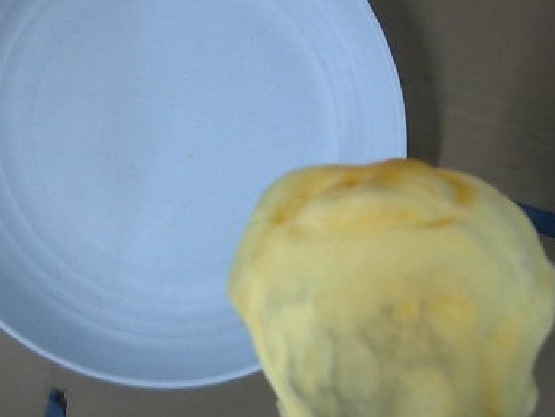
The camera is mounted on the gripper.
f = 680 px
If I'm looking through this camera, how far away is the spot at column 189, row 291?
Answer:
approx. 30.3 cm
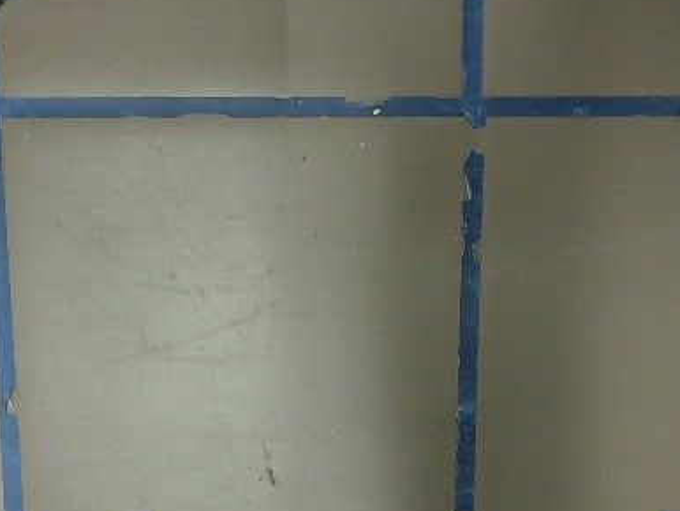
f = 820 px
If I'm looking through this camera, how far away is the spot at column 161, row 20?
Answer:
approx. 39.7 cm
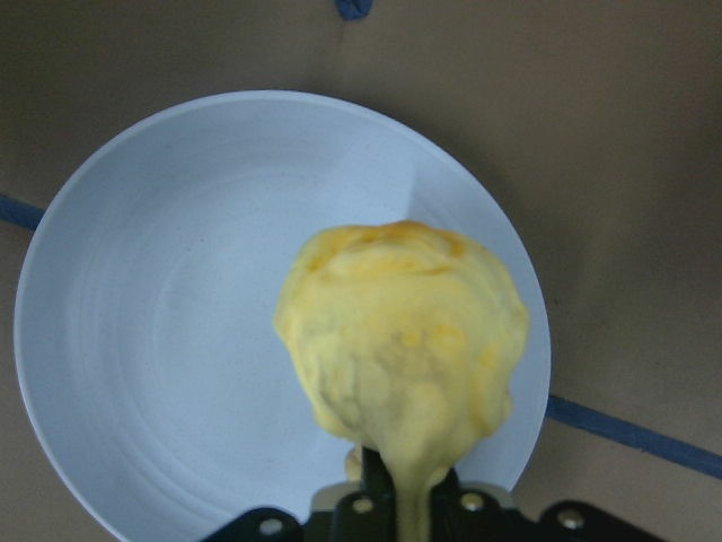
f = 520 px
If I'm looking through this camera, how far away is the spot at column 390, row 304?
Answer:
approx. 14.1 cm
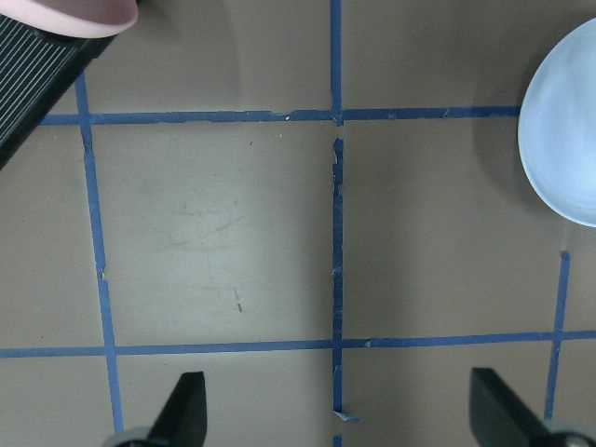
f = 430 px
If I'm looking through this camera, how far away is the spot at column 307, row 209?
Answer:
approx. 43.4 cm
